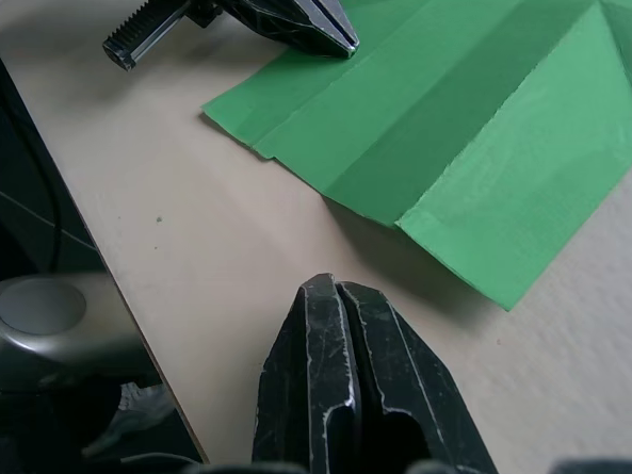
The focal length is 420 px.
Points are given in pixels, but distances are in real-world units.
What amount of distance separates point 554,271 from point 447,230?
1.22 inches

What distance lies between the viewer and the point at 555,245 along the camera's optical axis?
0.112m

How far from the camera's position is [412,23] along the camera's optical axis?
0.574ft

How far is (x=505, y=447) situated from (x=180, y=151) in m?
0.156

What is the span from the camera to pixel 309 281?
0.086m

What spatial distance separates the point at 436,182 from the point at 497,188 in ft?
0.054

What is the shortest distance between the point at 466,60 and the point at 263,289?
0.357 feet

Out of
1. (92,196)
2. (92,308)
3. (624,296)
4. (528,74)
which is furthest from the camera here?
(92,308)

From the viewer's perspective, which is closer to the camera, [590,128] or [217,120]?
[590,128]

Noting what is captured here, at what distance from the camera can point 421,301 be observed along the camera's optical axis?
119mm

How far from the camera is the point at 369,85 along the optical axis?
0.538 feet

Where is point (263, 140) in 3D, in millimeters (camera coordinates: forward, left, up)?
(167, 21, 39)

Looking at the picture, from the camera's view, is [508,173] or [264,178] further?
[264,178]

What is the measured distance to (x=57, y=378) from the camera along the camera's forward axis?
311 millimetres

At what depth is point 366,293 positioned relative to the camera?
0.264 ft

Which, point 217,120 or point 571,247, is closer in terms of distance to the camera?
point 571,247

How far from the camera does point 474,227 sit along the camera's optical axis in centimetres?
11.4

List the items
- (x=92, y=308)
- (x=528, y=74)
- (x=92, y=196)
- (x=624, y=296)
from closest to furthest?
(x=624, y=296) < (x=528, y=74) < (x=92, y=196) < (x=92, y=308)

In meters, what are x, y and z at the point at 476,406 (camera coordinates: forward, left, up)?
(0.101, -0.039, -0.041)

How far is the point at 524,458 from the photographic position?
0.094 metres

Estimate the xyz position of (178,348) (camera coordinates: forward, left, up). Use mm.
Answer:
(126, 42, -34)

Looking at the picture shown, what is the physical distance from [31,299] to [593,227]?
1.168ft
